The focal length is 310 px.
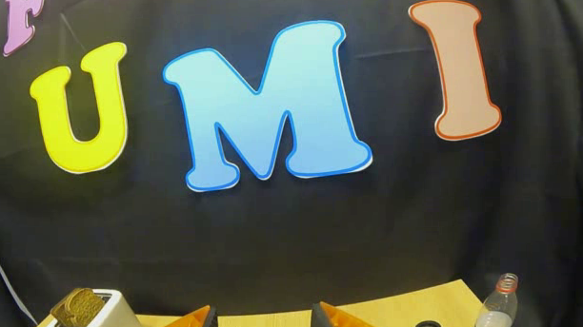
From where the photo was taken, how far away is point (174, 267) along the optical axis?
1.898 feet

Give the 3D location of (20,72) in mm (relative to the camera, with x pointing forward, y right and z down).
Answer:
(523, -691, -290)

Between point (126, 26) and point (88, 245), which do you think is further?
point (88, 245)

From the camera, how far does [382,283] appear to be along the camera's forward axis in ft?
1.844

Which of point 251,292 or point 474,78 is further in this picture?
point 251,292

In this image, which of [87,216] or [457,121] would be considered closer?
[457,121]

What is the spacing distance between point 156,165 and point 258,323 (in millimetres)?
431

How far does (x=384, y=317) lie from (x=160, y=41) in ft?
2.485

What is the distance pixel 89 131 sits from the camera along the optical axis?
0.543m

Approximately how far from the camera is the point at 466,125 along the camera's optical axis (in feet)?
1.590

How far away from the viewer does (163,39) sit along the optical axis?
1.661 ft

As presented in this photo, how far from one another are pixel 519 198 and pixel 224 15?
70.6 centimetres

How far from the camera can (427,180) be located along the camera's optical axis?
515 mm

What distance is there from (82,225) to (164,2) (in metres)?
0.591

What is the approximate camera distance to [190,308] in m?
0.599

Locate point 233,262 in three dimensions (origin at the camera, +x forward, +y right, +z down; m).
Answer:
(0.566, -0.111, 0.224)

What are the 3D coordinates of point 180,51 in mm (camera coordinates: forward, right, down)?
(508, -201, -241)

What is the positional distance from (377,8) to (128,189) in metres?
0.626

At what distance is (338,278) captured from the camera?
22.10 inches

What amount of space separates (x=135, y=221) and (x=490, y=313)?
66.3 cm

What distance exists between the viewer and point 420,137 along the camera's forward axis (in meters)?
0.499
